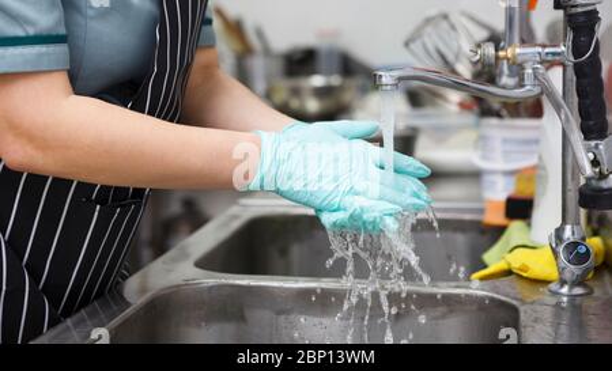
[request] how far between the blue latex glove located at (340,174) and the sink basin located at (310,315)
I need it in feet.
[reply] 0.9 feet.
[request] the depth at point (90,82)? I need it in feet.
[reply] 4.5 feet.
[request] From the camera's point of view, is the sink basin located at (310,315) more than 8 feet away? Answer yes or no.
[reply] No.
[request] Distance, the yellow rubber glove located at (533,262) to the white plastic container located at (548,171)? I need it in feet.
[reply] 0.5 feet.
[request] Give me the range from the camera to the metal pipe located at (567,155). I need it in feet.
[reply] 4.6 feet.
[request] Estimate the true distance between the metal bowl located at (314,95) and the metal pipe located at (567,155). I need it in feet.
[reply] 4.9 feet.
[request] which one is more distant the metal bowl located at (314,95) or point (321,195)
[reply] The metal bowl located at (314,95).
